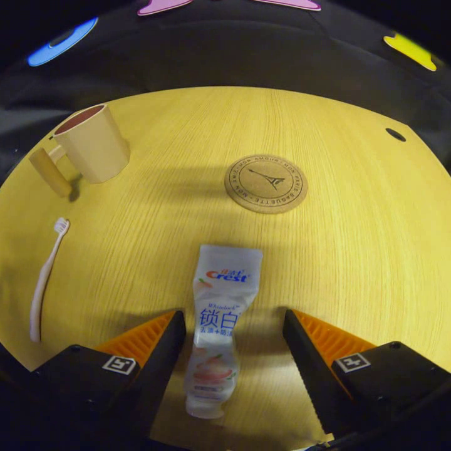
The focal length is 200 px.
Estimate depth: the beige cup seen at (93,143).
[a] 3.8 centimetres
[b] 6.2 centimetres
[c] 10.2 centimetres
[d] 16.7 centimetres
d
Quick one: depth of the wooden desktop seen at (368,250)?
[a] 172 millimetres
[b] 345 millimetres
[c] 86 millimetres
a
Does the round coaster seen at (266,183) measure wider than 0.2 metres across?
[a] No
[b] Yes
a
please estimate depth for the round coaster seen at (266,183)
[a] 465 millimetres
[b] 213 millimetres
b
